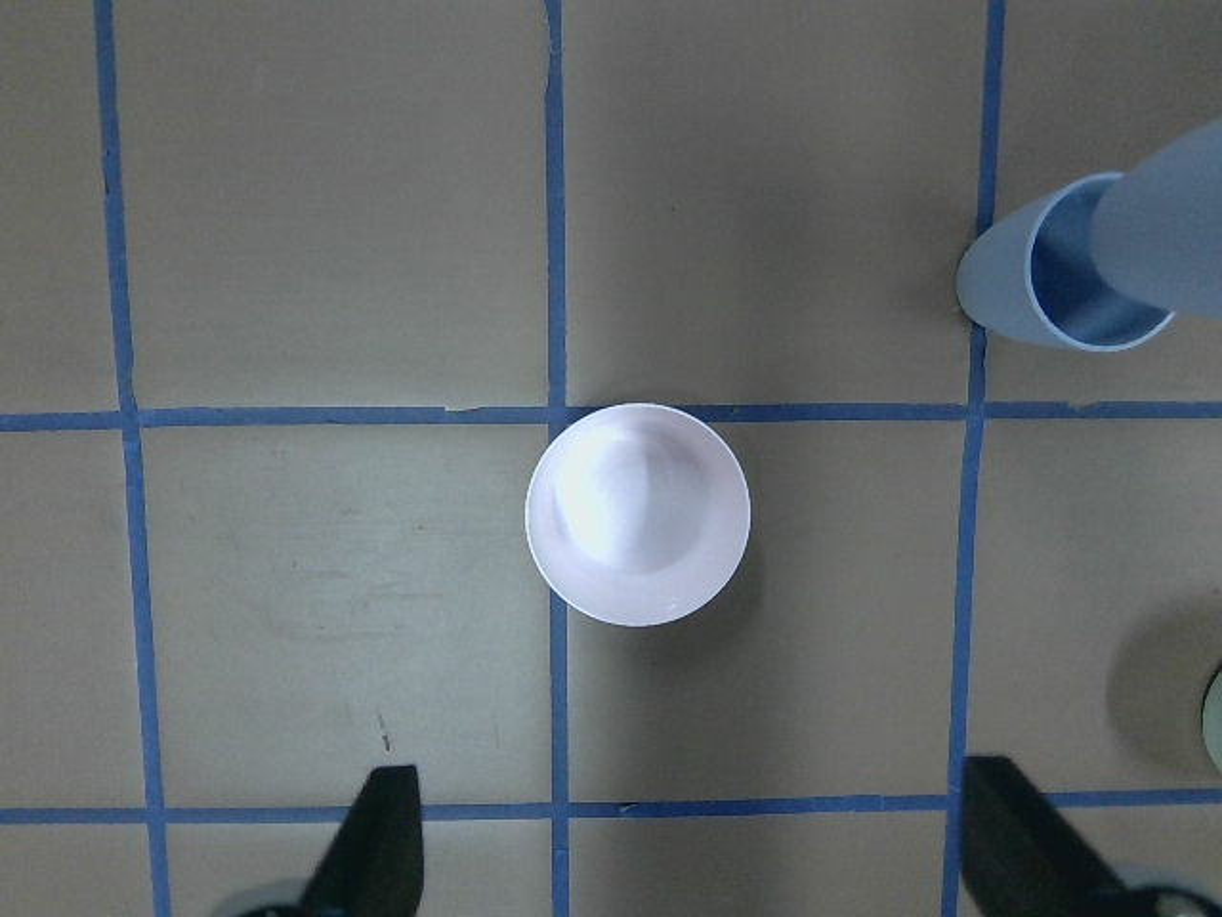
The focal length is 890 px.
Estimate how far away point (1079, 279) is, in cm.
46.6
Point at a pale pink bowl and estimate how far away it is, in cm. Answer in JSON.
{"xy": [638, 512], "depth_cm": 51.4}
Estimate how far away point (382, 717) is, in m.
0.533
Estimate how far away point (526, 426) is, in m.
0.507
